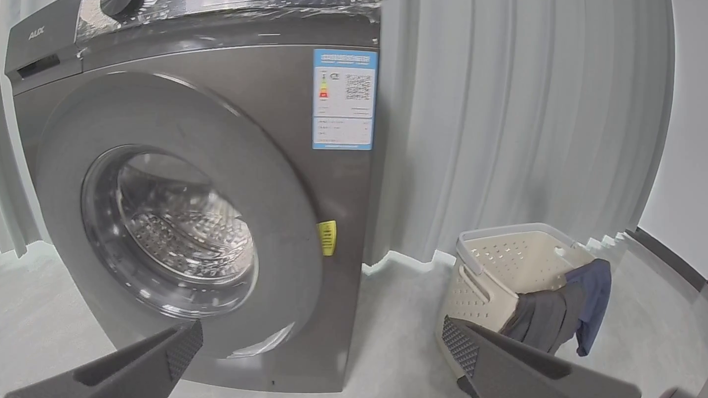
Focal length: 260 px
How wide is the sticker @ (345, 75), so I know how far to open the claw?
roughly 2.6 inches
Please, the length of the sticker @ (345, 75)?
It's 4.2 inches long.
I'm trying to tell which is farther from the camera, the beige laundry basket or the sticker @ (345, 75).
It's the beige laundry basket.
